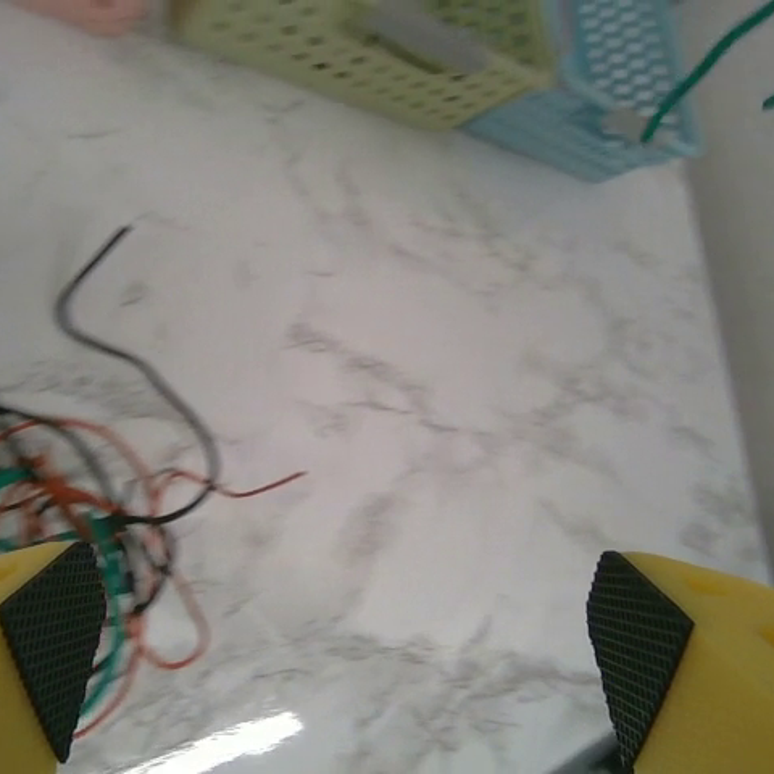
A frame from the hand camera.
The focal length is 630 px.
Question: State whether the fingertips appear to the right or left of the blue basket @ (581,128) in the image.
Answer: Left.

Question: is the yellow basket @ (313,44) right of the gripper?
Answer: No.

